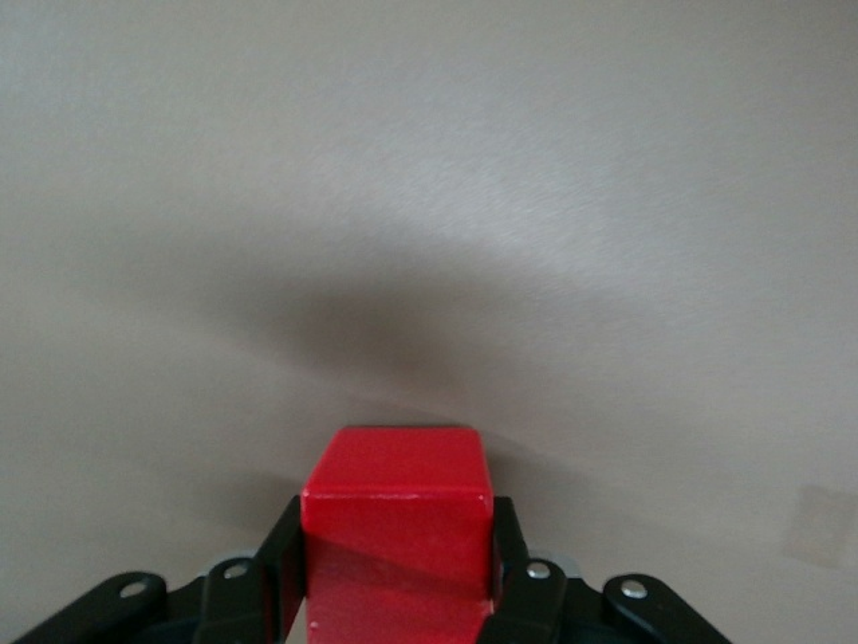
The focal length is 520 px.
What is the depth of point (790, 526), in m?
0.188
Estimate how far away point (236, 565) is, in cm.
11.6
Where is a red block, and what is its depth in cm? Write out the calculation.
Pixel: (397, 499)
Edge pixels: (306, 535), (489, 535)
Size in pixels = 489 - 306 = 183 px
True size ≈ 4.8 cm
Distance from the camera = focal length * true size / size in pixels = 520 * 4.8 / 183 = 13.6 cm
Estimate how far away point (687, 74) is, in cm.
16.3
